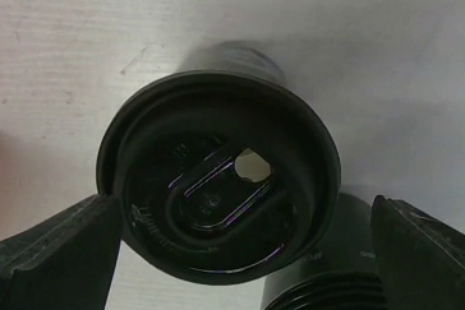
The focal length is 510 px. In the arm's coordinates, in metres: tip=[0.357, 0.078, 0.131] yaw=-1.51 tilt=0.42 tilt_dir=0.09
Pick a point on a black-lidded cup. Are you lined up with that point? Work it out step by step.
Black-lidded cup: at (219, 163)
Where the gripper would land: (238, 145)
Error right in the image ≈ -0.007 m
Error up in the image ≈ -0.009 m
Image right, in the arm's axes = (cos(yaw), sin(yaw)) = (cos(-1.51), sin(-1.51)) = (0.061, -0.998)
Image up, in the arm's axes = (-sin(yaw), cos(yaw)) = (0.998, 0.061)
Move = error right × image right + error up × image up = -0.007 × (0.061, -0.998) + (-0.009) × (0.998, 0.061) = (-0.009, 0.006) m
Goal = tip + move = (0.357, 0.078) + (-0.009, 0.006) = (0.348, 0.084) m
Distance to move = √((-0.009)² + 0.006²) = 0.011 m
Lined up (within 0.02 m)? 0.011 < 0.02, so yes
